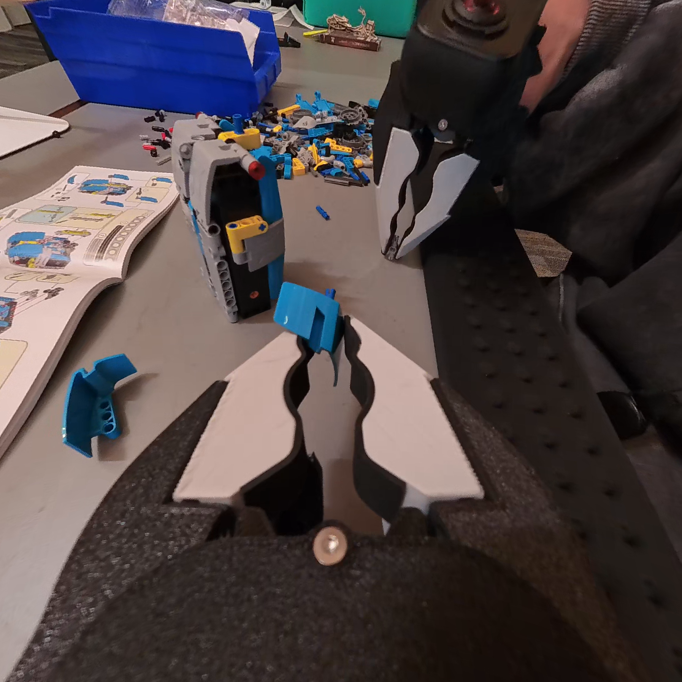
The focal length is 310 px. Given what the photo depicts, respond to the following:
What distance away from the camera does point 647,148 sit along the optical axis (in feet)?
0.861

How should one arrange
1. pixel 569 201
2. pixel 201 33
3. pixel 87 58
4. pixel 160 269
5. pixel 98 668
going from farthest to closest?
pixel 87 58, pixel 201 33, pixel 569 201, pixel 160 269, pixel 98 668

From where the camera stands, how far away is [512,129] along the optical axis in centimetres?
19.6

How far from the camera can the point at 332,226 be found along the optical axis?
1.075 feet

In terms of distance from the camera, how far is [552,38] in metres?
0.201

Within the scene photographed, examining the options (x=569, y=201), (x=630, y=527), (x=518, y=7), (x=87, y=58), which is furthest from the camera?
(x=87, y=58)

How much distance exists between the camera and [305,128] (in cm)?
47.5

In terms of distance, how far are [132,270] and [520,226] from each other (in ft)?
1.294

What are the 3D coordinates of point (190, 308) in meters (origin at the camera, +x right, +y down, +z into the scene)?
(-0.118, -0.024, 0.237)

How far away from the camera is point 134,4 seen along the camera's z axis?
46.1 cm

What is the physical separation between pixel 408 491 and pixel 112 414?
18.0 centimetres

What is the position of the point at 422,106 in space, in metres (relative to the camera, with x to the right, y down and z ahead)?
(0.036, -0.104, 0.140)

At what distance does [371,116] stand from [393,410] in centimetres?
60.5

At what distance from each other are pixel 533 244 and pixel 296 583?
0.409 m

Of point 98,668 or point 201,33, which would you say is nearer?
point 98,668

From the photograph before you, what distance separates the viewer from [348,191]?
1.245 feet

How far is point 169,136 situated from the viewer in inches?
16.75

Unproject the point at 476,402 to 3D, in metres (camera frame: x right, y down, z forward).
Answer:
(0.082, 0.038, 0.187)

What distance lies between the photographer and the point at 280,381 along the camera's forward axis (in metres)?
0.092

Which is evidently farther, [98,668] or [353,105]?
[353,105]

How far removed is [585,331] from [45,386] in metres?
0.421

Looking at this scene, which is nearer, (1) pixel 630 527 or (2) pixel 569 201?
(1) pixel 630 527

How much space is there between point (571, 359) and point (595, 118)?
0.190 meters
